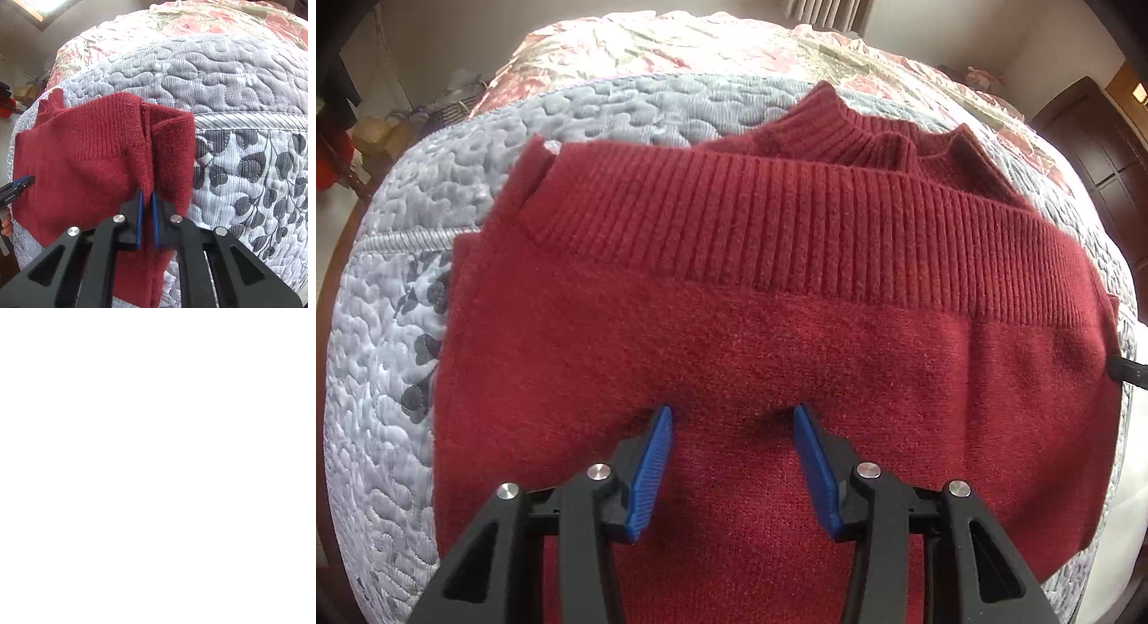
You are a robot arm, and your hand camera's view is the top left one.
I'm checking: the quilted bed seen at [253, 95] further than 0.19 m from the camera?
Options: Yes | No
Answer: No
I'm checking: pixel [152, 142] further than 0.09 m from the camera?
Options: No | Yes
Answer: Yes
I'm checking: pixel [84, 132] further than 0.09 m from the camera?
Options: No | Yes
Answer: Yes
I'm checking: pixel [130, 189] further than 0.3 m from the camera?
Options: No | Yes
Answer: No
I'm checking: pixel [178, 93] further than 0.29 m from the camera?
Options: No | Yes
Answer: No
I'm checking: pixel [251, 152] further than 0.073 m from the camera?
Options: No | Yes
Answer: Yes
